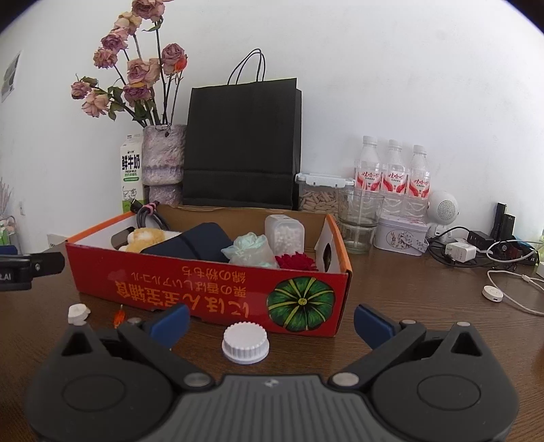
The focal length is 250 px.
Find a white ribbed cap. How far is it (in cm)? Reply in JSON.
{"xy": [245, 343], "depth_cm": 19.6}
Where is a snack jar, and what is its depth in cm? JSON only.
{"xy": [321, 193], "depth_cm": 49.0}
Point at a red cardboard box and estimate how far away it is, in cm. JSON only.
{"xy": [210, 289], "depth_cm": 22.1}
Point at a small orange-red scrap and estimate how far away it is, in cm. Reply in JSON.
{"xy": [119, 316], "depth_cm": 21.4}
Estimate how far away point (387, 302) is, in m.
0.289
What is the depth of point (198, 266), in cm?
21.3
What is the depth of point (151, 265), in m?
0.220
